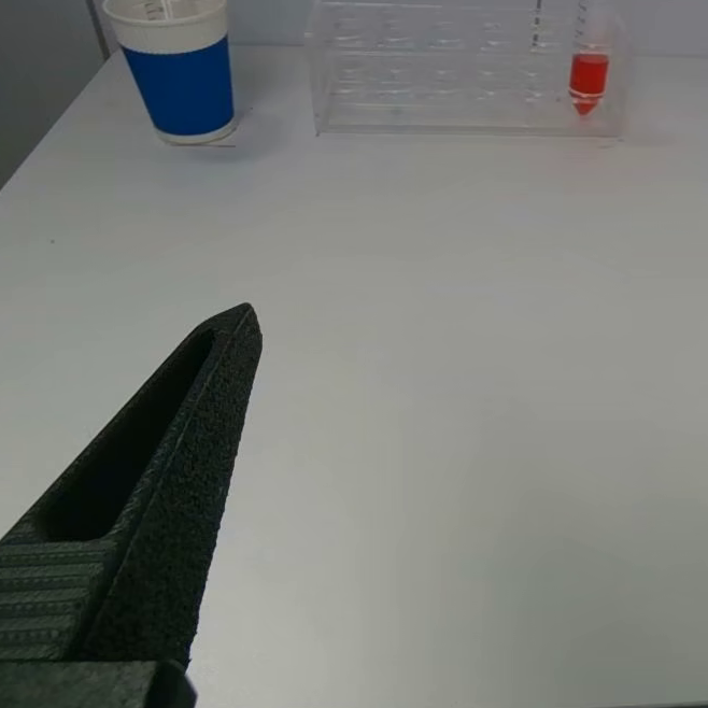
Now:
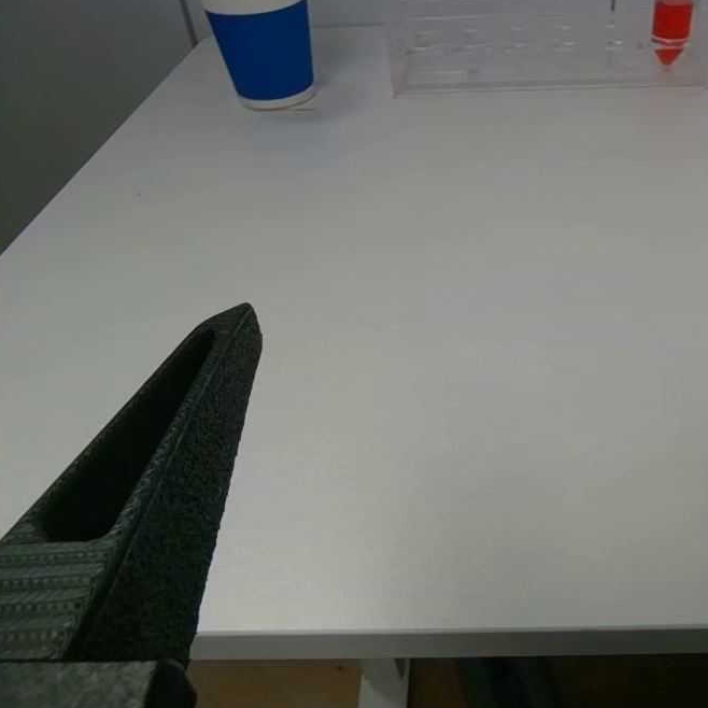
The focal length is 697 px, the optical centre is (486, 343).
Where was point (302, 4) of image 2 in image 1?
[223, 43]
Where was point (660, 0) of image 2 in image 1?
[577, 57]
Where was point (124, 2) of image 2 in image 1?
[29, 6]
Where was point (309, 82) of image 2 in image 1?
[229, 116]
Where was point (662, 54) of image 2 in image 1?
[578, 107]
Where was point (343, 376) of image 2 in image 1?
[265, 453]
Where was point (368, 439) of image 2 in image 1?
[289, 521]
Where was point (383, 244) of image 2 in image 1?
[305, 307]
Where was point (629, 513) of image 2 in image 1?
[530, 595]
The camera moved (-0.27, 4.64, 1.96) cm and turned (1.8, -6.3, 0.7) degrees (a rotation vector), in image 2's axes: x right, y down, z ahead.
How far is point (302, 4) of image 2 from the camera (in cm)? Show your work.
In image 1: (223, 43)
Lens distortion: small
Corrected for the turn = (223, 43) rotated by (-1.8, 6.3, -0.7) degrees = (307, 81)
Disparity in y = 81 − 4 = 77 px
Pixels from centre = 81 − 343 = -262 px
Depth = (focal length × move down − pixels from centre × move ahead) / disparity = (697 × 4.64 − (-262) × 1.96) / 77 = (3234.08 − (-513.52)) / 77 = 3747.6 / 77 = 48.7 cm
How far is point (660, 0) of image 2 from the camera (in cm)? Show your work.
In image 1: (577, 57)
Lens distortion: small
Corrected for the turn = (577, 57) rotated by (-1.8, 6.3, -0.7) degrees = (651, 75)
Disparity in y = 75 − 0 = 75 px
Pixels from centre = 75 − 343 = -268 px
Depth = (focal length × move down − pixels from centre × move ahead) / disparity = (697 × 4.64 − (-268) × 1.96) / 75 = (3234.08 − (-525.28)) / 75 = 3759.36 / 75 = 50.1 cm
